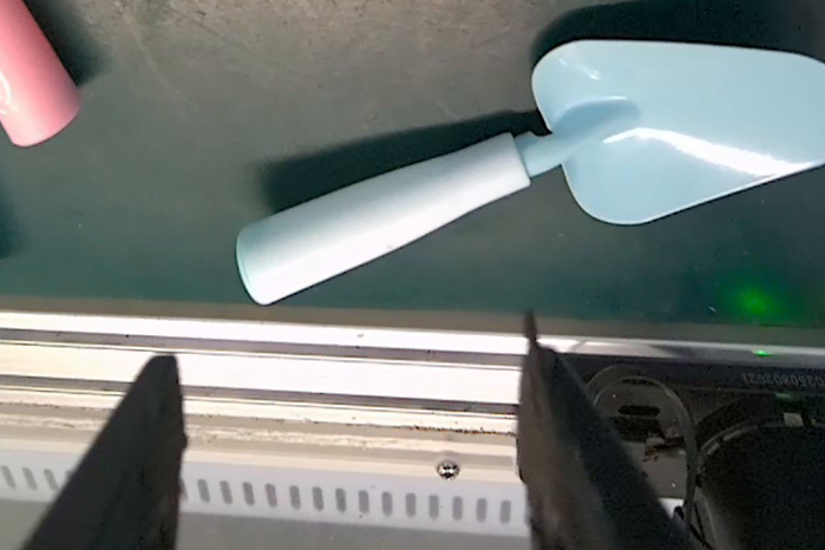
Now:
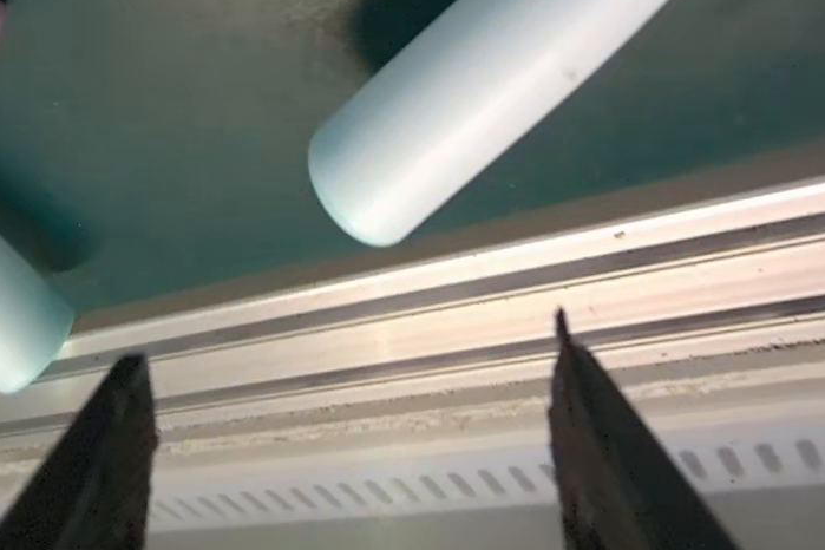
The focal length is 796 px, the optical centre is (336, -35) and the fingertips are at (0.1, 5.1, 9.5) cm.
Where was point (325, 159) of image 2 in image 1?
[247, 247]
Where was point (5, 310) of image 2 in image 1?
out of view
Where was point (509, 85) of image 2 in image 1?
[352, 238]
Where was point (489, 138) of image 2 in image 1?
[331, 263]
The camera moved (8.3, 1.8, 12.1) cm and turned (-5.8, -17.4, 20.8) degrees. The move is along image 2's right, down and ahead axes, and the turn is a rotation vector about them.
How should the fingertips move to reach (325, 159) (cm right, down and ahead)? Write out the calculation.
In image 1: (247, 247)
Lens distortion: small
With the camera's turn undone = (247, 247) rotated by (5.8, 17.4, -20.8) degrees = (578, 137)
Shift in x = 578 - 325 = 253 px
Pixels from centre = 578 - 336 = 242 px
Depth = (focal length × move right - pixels from centre × move ahead) / shift = (796 × 8.3 - 242 × 12.1) / 253 = (6606.8 - 2928.2) / 253 = 3678.6 / 253 = 14.5 cm
Right of the camera ≈ -0.2 cm
Down from the camera ≈ 3.3 cm
Offset = (right, down, depth) - fingertips = (-0.2, 3.3, 14.5) - (0.1, 5.1, 9.5) = (-0.3, -1.8, 5.0) cm
If I closed now, would that point be between the fingertips? no
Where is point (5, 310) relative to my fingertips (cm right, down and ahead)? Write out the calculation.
In image 1: out of view, so can't triangulate
Depth by eye ≈ 20.4 cm
Right of the camera ≈ -8.5 cm
Down from the camera ≈ 8.3 cm
Offset = (right, down, depth) - fingertips = (-8.5, 8.3, 20.4) - (0.1, 5.1, 9.5) = (-8.6, 3.2, 10.9) cm
If I closed now, would that point be between the fingertips? no
